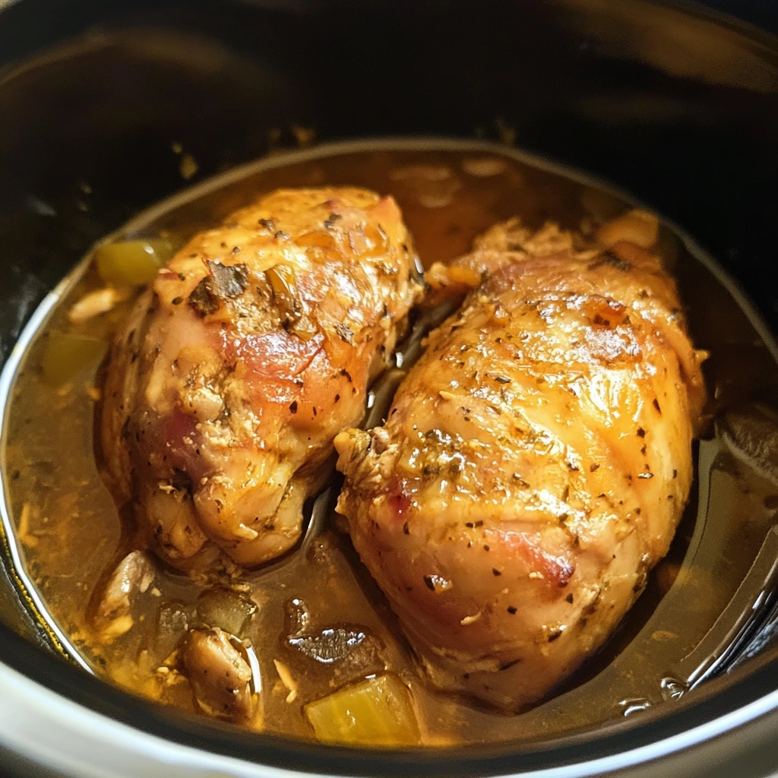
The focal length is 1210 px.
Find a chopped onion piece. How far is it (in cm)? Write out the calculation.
Pixel: (366, 714)
Opposite edges: (306, 716), (414, 713)
Apparent span = sqrt((414 - 306)^2 + (716 - 713)^2) = 108 px
Physical span: about 2.8 cm
Distance = focal length * physical span / apparent span = 1210 * 2.8 / 108 = 31.4 cm
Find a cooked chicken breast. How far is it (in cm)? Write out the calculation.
Pixel: (529, 456)
Opposite edges: (456, 690), (611, 223)
Apparent span = sqrt((611 - 456)^2 + (690 - 223)^2) = 492 px
Physical span: about 13.0 cm
Distance = focal length * physical span / apparent span = 1210 * 13.0 / 492 = 32.0 cm
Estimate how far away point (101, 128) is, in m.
0.41
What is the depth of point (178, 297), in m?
0.34
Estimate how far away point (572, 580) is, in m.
0.30
